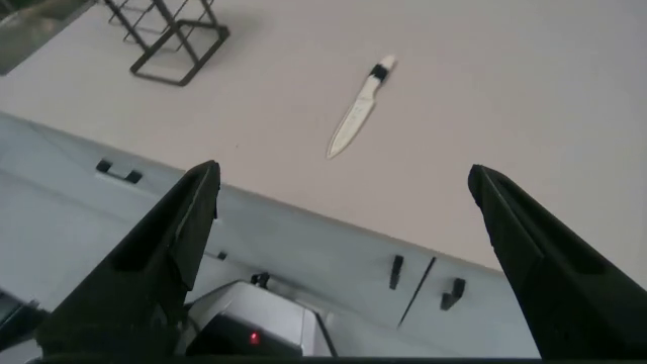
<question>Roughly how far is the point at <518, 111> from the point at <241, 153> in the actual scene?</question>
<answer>About 36 centimeters, straight-line.</answer>
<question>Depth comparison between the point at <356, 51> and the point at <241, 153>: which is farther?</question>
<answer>I think the point at <356, 51>.</answer>
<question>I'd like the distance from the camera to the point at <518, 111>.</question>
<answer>42 centimeters, roughly.</answer>
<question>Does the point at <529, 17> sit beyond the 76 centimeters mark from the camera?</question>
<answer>no</answer>
